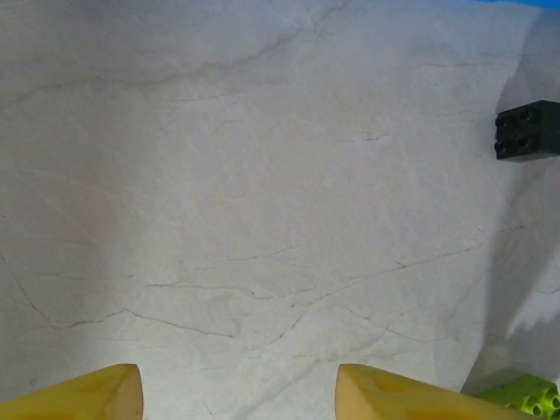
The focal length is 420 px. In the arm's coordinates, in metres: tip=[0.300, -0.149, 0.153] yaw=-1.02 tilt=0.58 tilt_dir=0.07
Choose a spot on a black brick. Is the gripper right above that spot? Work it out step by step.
Black brick: pixel (530, 129)
Spot straight below the gripper: (162, 307)
Error right in the picture ≈ 0.219 m
Error up in the picture ≈ 0.102 m
Picture right, in the arm's axes = (cos(yaw), sin(yaw)) = (cos(-1.02), sin(-1.02)) = (0.523, -0.852)
Picture up, in the arm's axes = (-sin(yaw), cos(yaw)) = (0.852, 0.523)
Move = error right × picture right + error up × picture up = 0.219 × (0.523, -0.852) + 0.102 × (0.852, 0.523) = (0.201, -0.133) m
New position = tip + move = (0.300, -0.149) + (0.201, -0.133) = (0.501, -0.282) m
Distance to move = √(0.201² + (-0.133)²) = 0.241 m
Lined up (within 0.02 m)? 0.241 ≥ 0.02, so no
